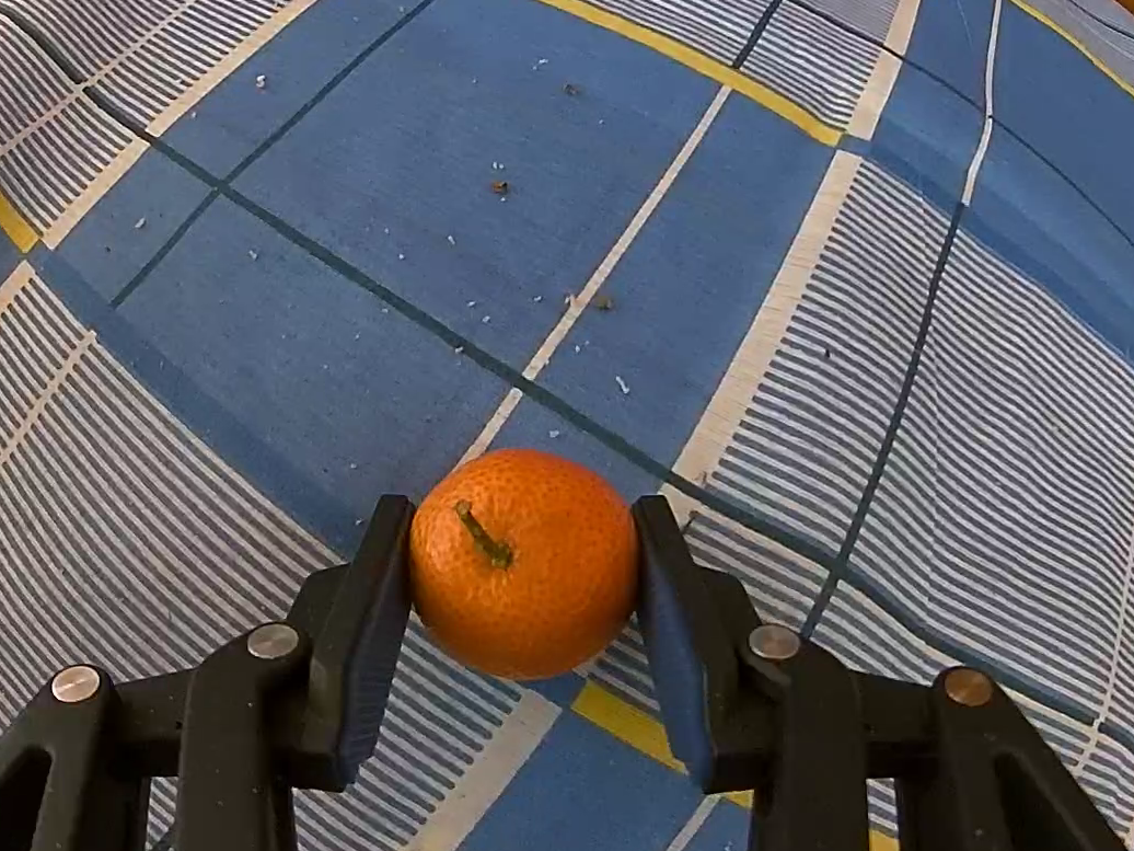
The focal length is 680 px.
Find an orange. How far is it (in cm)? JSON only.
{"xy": [520, 550], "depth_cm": 9.5}
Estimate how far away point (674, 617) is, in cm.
8.4
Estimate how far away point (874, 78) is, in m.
0.178
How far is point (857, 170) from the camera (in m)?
0.164
